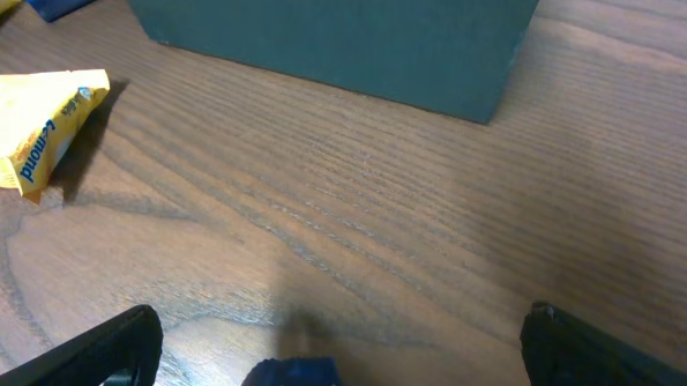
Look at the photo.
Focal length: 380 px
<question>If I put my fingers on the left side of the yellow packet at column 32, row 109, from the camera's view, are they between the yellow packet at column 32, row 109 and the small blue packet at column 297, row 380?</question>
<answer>no</answer>
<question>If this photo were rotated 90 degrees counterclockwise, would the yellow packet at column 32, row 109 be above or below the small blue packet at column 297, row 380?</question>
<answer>below</answer>
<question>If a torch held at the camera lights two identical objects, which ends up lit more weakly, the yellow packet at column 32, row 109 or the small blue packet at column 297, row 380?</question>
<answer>the yellow packet</answer>
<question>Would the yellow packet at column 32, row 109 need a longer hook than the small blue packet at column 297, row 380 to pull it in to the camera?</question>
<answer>yes</answer>
